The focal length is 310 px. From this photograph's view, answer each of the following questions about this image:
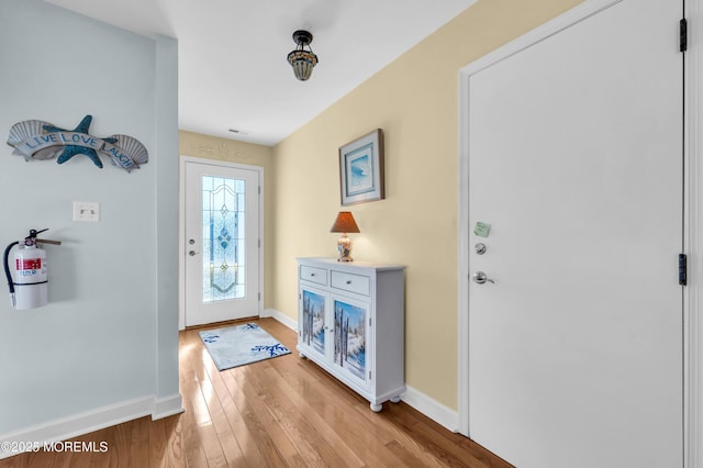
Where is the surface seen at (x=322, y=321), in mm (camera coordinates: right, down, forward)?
(-238, 714, 2518)

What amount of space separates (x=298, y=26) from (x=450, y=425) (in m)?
2.54

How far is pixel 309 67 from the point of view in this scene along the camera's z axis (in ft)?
6.23

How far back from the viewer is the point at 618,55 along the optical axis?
1.17 meters

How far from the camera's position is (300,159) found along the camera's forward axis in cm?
360

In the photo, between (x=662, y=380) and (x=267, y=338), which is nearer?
(x=662, y=380)

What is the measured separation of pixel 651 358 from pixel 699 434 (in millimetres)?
238

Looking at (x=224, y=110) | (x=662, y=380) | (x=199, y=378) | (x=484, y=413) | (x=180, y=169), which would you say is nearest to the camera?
(x=662, y=380)

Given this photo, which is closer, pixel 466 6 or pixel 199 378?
pixel 466 6

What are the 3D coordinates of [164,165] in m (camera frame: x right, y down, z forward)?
(-1.20, -0.44, 1.98)

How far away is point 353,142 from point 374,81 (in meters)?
0.48

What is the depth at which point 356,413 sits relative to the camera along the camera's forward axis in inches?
76.8

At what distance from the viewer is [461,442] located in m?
1.67

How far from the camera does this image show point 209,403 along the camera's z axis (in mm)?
2062

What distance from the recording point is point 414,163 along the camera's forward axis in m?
2.06

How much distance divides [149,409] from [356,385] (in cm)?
133

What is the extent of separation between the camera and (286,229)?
3.96m

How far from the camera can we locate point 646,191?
3.65 ft

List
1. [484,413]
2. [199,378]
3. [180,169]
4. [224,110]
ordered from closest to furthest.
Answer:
[484,413], [199,378], [224,110], [180,169]

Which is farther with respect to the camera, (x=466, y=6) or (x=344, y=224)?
(x=344, y=224)

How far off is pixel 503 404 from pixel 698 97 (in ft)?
4.77

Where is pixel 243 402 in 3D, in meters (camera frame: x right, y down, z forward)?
(-0.73, 1.13, 2.07)

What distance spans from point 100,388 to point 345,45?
2637 millimetres
